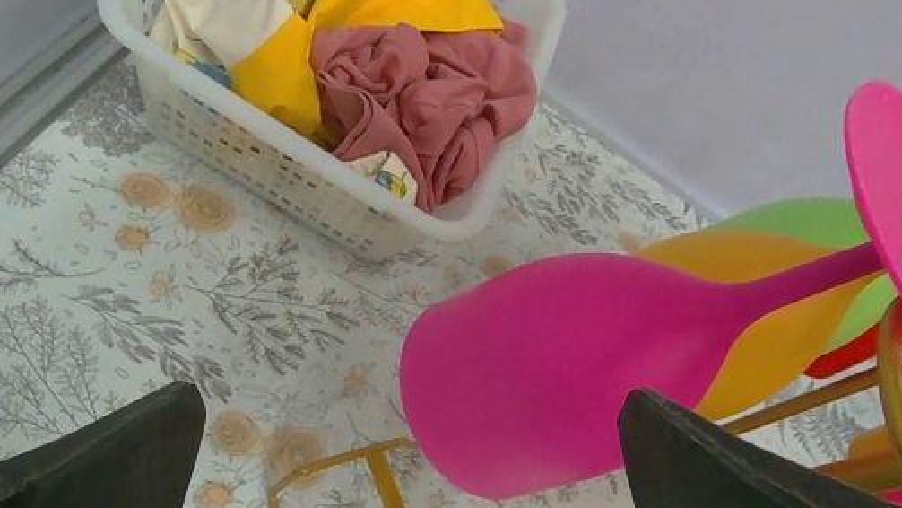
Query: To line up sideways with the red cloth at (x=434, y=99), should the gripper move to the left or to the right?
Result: right
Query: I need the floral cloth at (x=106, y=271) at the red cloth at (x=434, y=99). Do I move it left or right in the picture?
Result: right
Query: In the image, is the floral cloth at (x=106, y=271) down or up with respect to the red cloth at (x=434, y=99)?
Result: down
